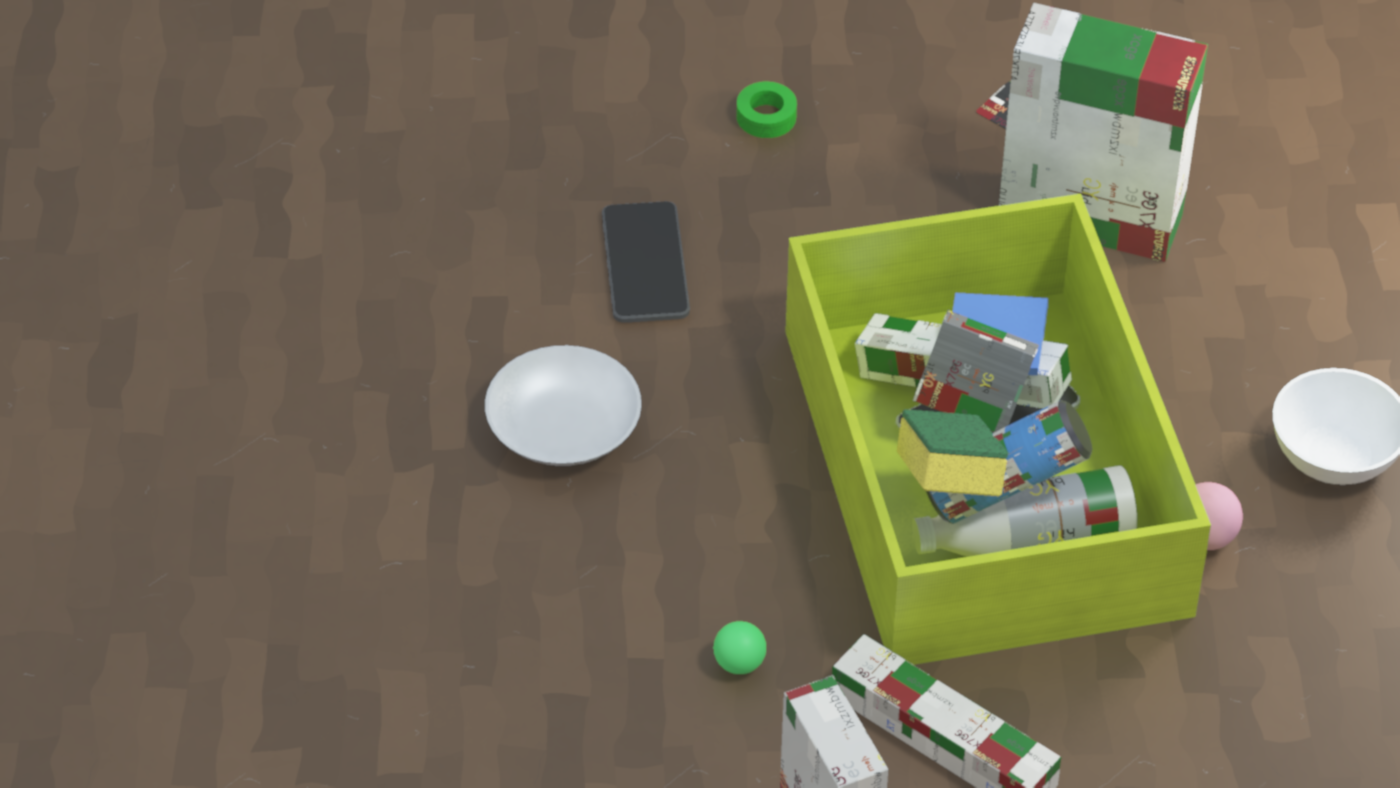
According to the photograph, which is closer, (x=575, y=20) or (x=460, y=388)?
(x=460, y=388)

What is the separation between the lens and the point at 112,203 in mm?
3486

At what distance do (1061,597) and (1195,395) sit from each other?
30.8 centimetres

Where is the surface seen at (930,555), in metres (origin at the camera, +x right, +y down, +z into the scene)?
(0.193, 0.135, 3.219)

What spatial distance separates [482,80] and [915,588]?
786 mm

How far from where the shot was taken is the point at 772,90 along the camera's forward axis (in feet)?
11.689

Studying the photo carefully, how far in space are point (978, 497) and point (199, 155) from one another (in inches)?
33.31

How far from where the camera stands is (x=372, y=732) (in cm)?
309.7

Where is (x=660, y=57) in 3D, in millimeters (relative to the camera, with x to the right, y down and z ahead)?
(-37, -317, 3618)

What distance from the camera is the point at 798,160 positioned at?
3530 mm

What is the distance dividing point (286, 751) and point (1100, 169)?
894 mm

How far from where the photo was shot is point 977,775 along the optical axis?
10.019 feet

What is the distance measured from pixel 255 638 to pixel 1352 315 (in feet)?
3.324

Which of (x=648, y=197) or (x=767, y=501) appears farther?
(x=648, y=197)

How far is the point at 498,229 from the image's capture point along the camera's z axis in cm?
346.8

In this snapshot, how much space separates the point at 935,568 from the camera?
306.0 centimetres

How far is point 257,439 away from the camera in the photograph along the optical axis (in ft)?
10.831

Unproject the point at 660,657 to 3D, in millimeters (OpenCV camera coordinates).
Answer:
(-32, 216, 3150)

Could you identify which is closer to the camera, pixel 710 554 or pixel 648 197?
pixel 710 554

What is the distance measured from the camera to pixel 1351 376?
129.98 inches

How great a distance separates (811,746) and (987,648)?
334 millimetres
